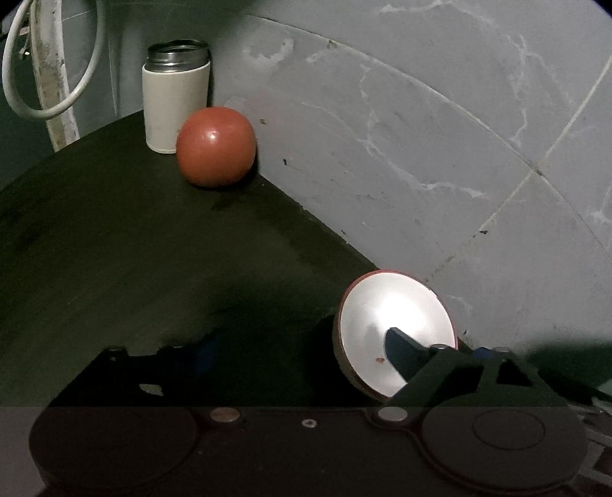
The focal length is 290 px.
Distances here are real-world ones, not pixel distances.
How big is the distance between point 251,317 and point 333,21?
0.206 m

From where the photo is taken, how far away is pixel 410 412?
5.6 cm

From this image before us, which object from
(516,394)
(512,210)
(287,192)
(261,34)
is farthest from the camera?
(287,192)

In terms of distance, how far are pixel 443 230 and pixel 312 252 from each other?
102 millimetres

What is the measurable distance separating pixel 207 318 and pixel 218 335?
0.014 m

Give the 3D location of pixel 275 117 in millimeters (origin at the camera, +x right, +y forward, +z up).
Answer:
(-29, 216, 121)

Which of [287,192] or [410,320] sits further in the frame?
[287,192]

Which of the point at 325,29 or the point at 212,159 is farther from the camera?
the point at 212,159

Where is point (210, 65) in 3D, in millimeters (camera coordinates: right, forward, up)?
(-98, 219, 193)

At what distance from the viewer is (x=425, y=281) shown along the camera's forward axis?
219 millimetres

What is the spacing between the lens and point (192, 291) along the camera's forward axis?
0.183 metres

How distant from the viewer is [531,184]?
124 mm

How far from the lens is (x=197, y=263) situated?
7.69 inches

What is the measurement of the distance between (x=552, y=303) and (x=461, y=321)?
0.083 metres

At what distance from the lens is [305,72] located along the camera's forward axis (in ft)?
0.570

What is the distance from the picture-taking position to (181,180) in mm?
236

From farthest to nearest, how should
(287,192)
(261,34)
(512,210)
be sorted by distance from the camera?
1. (287,192)
2. (261,34)
3. (512,210)

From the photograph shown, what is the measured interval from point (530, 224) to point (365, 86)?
0.446 feet

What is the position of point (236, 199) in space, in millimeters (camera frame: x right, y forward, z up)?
(-65, 239, 55)

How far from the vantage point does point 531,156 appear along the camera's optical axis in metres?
0.116

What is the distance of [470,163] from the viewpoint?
0.475 feet

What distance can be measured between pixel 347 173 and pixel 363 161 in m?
0.018

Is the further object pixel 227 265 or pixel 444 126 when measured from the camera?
pixel 227 265
